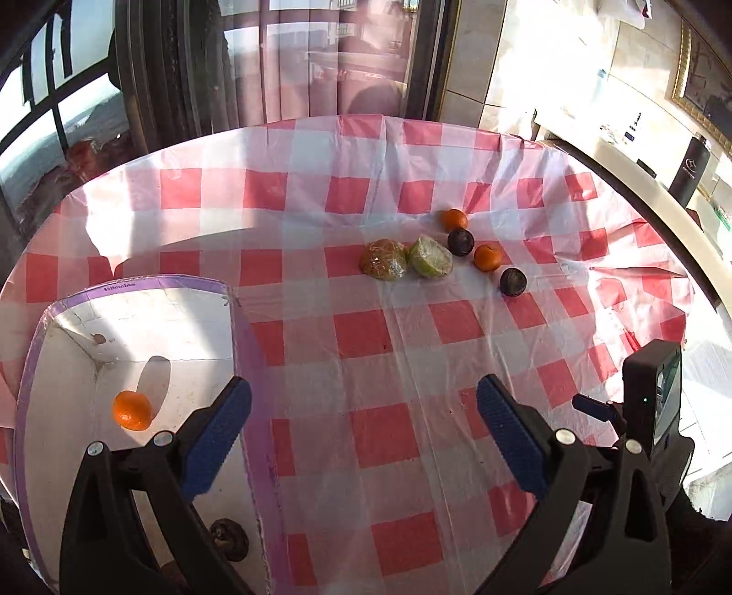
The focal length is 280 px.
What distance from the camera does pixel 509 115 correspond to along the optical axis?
455 mm

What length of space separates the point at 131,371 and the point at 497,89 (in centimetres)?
73.2

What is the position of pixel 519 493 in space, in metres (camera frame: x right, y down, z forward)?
(0.155, 0.192, 0.202)

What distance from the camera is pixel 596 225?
0.356 metres

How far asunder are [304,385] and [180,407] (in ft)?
0.448

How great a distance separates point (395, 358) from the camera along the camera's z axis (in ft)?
0.950

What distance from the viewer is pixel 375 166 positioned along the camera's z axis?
1.126 ft

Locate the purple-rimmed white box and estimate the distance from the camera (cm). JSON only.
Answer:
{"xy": [137, 285], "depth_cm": 18.0}

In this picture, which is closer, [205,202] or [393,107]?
[205,202]

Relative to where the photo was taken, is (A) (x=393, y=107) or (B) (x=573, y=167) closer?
(B) (x=573, y=167)

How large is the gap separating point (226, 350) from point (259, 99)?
50.3cm

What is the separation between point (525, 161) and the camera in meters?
0.376

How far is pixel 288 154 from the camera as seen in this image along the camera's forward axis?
11.73 inches

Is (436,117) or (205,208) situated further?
(436,117)

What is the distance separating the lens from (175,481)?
0.046 m

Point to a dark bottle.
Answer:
(691, 170)

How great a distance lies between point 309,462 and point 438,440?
121mm

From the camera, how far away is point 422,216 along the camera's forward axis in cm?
42.3

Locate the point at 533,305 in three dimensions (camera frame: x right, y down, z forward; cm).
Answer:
(24.0, 0.5, 35.1)

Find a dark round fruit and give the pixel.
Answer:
(231, 538)
